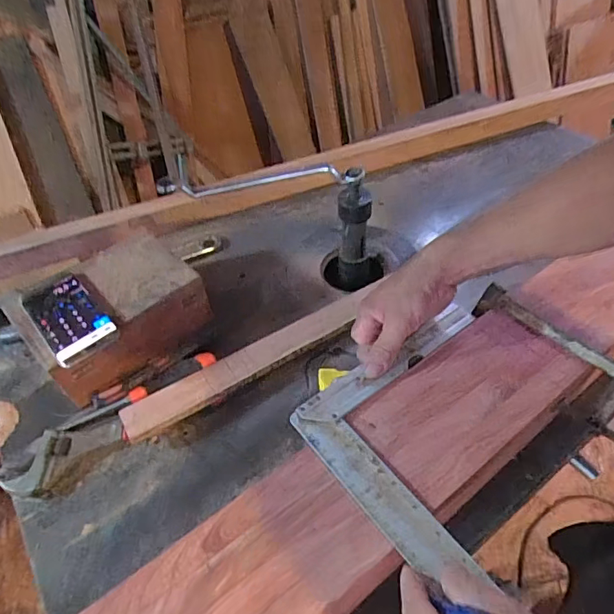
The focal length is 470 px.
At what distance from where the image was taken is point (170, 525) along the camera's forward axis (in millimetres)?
491

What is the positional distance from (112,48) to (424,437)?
1.33 metres

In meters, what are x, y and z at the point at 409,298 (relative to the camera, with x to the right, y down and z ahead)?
(0.101, -0.008, 0.459)

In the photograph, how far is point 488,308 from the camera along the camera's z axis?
0.53 m

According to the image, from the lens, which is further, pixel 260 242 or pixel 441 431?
pixel 260 242

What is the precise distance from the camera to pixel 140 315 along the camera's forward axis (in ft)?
1.88

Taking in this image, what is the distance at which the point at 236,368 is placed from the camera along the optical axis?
1.920 ft

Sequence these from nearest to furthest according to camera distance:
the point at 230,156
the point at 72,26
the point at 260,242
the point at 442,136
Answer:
the point at 260,242, the point at 442,136, the point at 72,26, the point at 230,156

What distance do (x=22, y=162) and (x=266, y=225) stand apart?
1032mm

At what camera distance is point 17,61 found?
125.1 centimetres

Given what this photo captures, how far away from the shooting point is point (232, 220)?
2.683 ft

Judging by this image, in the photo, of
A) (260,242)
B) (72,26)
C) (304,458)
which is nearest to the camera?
(304,458)

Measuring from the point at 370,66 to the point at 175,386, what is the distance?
5.221 feet

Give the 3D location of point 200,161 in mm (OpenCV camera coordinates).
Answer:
(-357, -490, 1568)

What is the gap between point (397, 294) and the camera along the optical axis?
18.31 inches

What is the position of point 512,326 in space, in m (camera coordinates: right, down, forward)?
(0.225, 0.022, 0.512)

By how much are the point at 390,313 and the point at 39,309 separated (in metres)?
0.42

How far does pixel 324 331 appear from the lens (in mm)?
616

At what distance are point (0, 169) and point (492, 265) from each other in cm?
152.1

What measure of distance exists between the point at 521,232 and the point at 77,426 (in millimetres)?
534

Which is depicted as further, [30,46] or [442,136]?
[30,46]

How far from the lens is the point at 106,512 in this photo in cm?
50.1

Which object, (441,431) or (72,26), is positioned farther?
(72,26)
